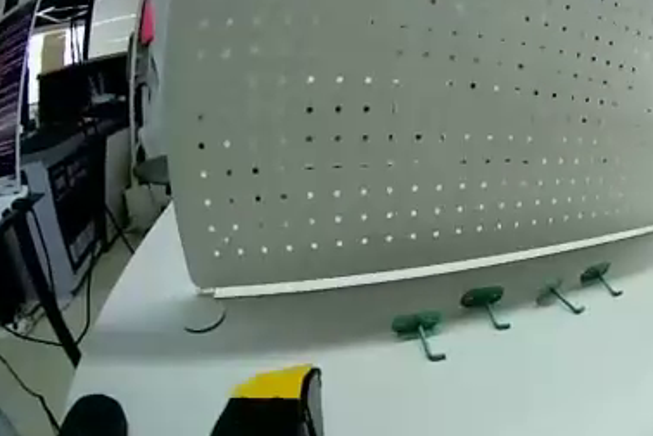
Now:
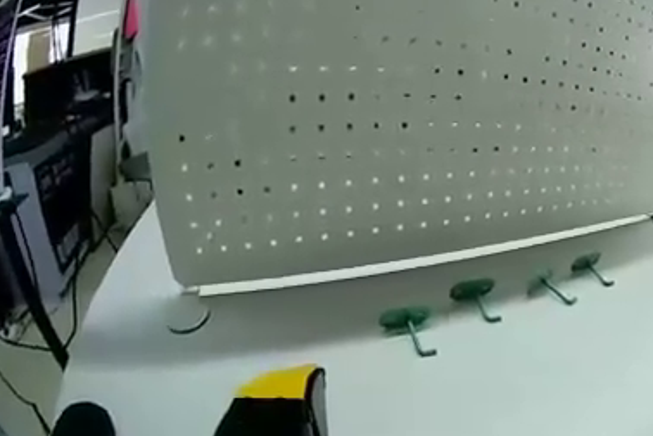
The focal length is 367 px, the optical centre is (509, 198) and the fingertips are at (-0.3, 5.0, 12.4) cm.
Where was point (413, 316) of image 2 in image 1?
[424, 322]
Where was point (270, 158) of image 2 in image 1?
[287, 166]
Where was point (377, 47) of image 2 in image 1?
[392, 60]
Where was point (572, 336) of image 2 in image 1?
[580, 345]
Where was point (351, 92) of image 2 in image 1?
[366, 104]
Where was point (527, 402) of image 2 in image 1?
[533, 407]
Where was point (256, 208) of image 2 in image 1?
[273, 214]
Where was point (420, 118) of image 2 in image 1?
[434, 130]
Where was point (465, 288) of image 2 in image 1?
[476, 295]
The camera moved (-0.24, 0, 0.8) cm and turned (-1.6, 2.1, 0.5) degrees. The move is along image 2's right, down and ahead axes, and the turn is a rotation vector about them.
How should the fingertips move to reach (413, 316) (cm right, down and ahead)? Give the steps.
Same point in image 1: (424, 322)
Lens distortion: small
Corrected for the turn = (424, 322) rotated by (1.6, -2.1, -0.5) degrees = (412, 313)
Shift in y = 313 − 316 = -3 px, too small to triangulate
Depth ≈ 29.4 cm
Right of the camera ≈ -8.2 cm
Down from the camera ≈ 10.1 cm
From the fingertips = (right, down, depth) − fingertips = (-8.2, 10.1, 29.4) − (-0.3, 5.0, 12.4) = (-7.9, 5.1, 17.0) cm
Would the fingertips close on that exact spot? no
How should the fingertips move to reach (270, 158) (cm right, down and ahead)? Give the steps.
Same point in image 1: (287, 166)
Lens distortion: too large to triangulate
Depth ≈ 26.2 cm
Right of the camera ≈ -20.3 cm
Down from the camera ≈ -3.4 cm
From the fingertips = (right, down, depth) − fingertips = (-20.3, -3.4, 26.2) − (-0.3, 5.0, 12.4) = (-20.0, -8.4, 13.8) cm
Would the fingertips close on that exact spot? no
